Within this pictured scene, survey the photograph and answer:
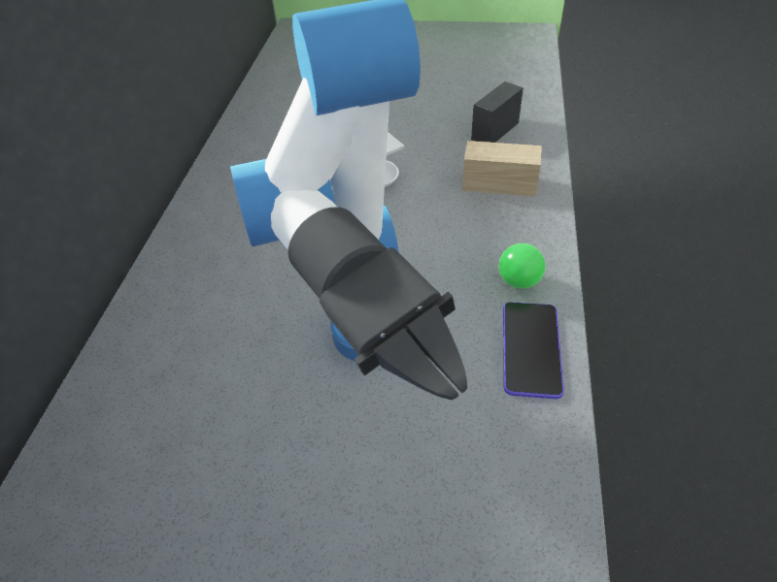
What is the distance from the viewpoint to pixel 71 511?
2.281 feet

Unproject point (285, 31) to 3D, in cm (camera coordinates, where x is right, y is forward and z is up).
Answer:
(-26.1, 151.6, 65.6)

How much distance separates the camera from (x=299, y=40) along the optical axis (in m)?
0.450

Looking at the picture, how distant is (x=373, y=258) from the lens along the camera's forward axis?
0.471 meters

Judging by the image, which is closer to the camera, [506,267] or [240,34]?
[506,267]

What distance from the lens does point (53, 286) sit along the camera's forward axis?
819mm

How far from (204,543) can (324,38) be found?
0.541 metres

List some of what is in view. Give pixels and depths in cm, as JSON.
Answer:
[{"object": "block", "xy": [501, 168], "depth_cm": 100.9}, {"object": "ball", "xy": [522, 266], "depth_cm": 85.0}]

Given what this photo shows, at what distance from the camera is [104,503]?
27.55 inches

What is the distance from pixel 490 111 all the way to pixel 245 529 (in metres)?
0.801

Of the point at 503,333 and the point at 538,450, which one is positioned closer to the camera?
the point at 538,450

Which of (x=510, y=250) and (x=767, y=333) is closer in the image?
(x=510, y=250)

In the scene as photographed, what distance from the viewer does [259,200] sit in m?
0.519

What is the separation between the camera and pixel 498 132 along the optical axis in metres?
1.142

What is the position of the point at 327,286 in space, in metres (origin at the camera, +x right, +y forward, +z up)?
(-0.047, 0.463, 0.003)

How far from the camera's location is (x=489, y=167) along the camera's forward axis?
1012 mm

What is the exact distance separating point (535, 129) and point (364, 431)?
2.378 ft

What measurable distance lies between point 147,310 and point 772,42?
3177mm
